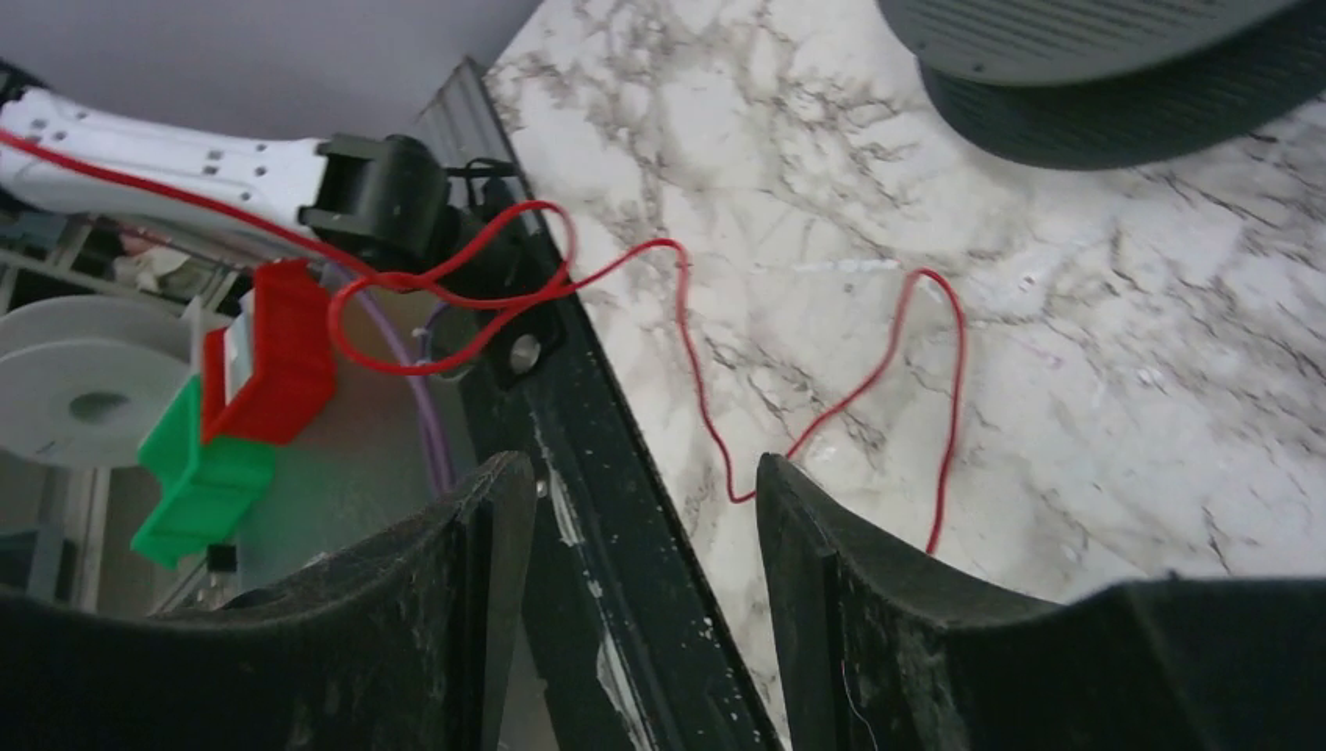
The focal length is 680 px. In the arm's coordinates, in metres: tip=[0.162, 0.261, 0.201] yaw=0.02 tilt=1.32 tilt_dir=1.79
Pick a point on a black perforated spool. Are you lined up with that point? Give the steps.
Black perforated spool: at (1139, 118)
Where the gripper would land if lowered straight down: (922, 553)
Error right in the picture ≈ 0.117 m
Error up in the picture ≈ 0.167 m
Picture right, in the arm's axes = (cos(yaw), sin(yaw)) = (cos(0.02), sin(0.02)) = (1.000, 0.020)
Picture up, in the arm's axes = (-sin(yaw), cos(yaw)) = (-0.020, 1.000)
Move = error right × picture right + error up × picture up = 0.117 × (1.000, 0.020) + 0.167 × (-0.020, 1.000) = (0.114, 0.169) m
New position = tip + move = (0.162, 0.261) + (0.114, 0.169) = (0.276, 0.430) m
Distance to move = √(0.114² + 0.169²) = 0.204 m
Lined up (within 0.02 m)? 0.204 ≥ 0.02, so no
